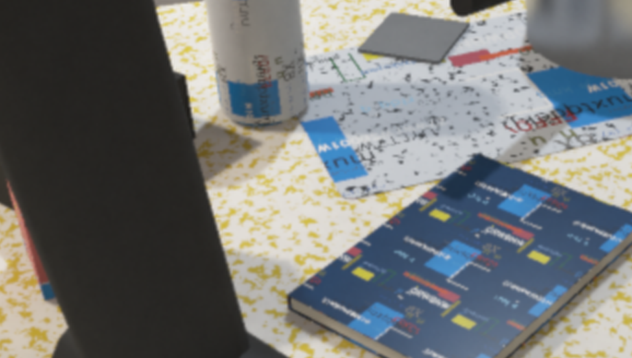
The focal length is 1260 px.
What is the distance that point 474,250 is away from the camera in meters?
0.91

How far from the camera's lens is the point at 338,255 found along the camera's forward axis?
94.5cm

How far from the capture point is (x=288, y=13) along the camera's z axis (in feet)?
3.48

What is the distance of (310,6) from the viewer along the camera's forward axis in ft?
4.28

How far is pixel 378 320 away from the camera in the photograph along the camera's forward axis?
0.85 metres

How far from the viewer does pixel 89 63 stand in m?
0.47

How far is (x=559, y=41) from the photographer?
114.5 cm
